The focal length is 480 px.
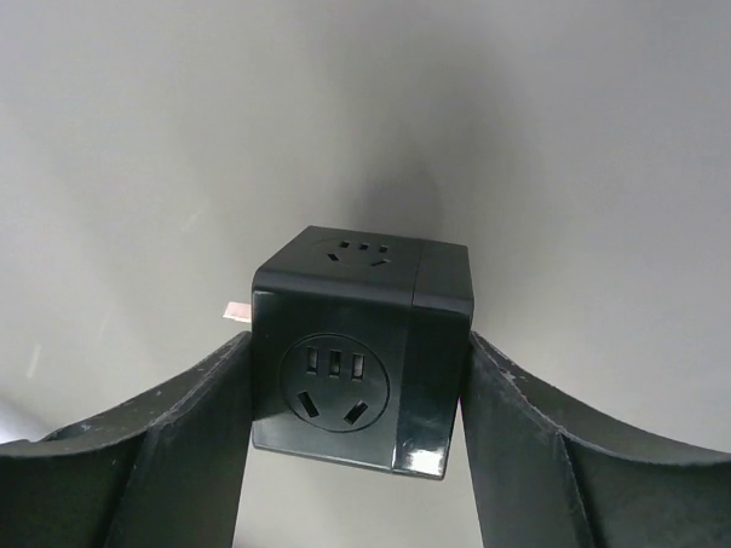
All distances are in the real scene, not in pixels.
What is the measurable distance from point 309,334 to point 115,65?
18.1 centimetres

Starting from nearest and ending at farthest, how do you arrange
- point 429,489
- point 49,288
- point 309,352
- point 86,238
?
point 309,352, point 429,489, point 86,238, point 49,288

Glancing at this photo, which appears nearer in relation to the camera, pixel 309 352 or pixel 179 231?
pixel 309 352

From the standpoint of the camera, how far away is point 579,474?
2.39 inches

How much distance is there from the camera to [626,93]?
0.516 ft

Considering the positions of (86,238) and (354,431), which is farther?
(86,238)

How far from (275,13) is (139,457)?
0.586 ft

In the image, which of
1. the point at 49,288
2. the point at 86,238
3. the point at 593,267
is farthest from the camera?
the point at 49,288

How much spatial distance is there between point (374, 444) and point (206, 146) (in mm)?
156

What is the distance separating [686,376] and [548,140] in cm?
10.3

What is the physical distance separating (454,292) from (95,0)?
0.709 feet

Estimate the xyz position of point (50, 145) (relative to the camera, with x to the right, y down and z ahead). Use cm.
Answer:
(-16.6, -6.7, 24.9)

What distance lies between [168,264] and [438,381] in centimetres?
17.3

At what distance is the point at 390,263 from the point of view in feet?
0.476

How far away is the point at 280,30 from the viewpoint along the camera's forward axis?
191 mm

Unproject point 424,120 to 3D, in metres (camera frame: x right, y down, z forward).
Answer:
(0.023, -0.059, 0.182)

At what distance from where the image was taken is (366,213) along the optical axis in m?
0.200

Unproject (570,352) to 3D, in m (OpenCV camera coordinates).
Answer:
(0.082, 0.031, 0.188)

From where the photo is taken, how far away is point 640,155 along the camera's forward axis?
0.528 feet

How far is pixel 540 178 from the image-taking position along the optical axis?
174 mm

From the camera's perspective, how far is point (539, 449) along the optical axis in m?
0.075

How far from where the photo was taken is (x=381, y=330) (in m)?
0.122

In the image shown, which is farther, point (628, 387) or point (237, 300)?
point (237, 300)
